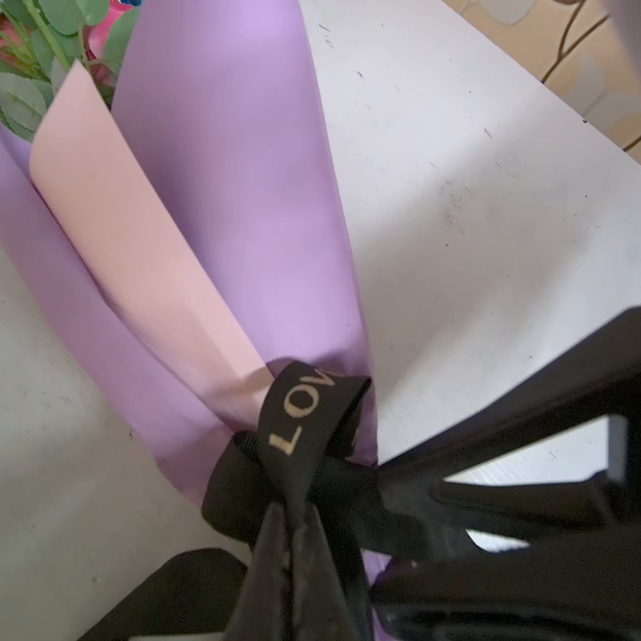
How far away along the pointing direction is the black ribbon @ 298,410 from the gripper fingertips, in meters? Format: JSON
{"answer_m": 0.012}

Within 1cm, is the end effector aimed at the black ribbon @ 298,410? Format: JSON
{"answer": false}

